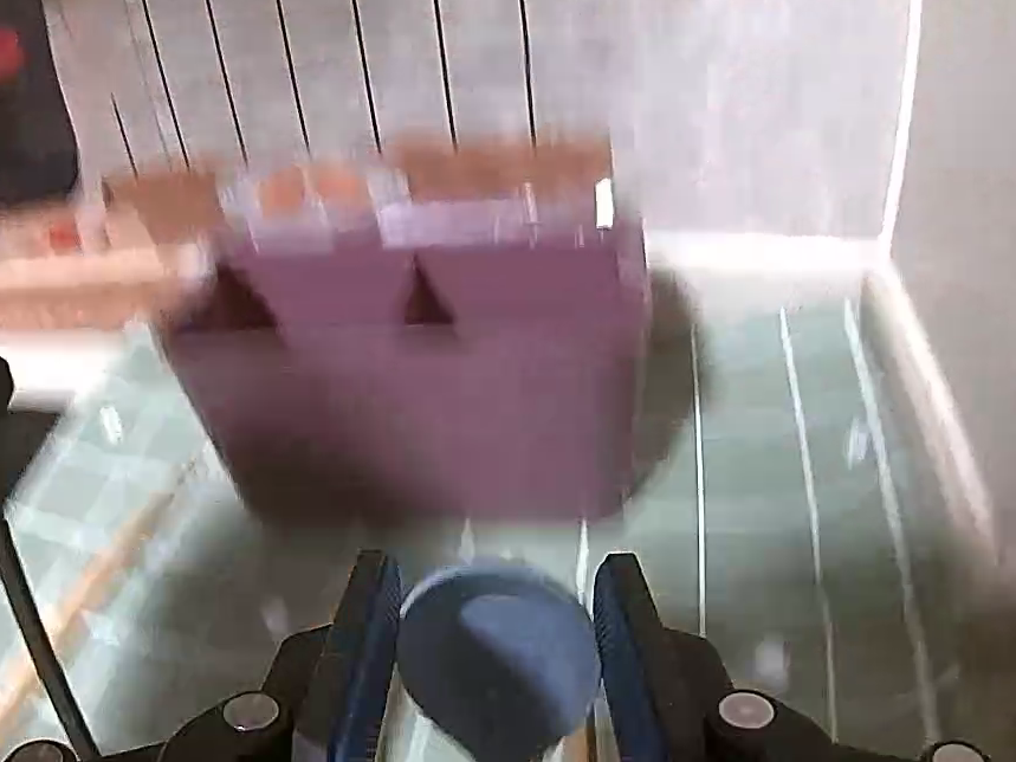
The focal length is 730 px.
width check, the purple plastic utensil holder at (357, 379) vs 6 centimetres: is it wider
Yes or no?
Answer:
yes
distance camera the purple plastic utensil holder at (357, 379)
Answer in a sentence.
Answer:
From the look of it, the purple plastic utensil holder at (357, 379) is 25.8 centimetres from the camera.
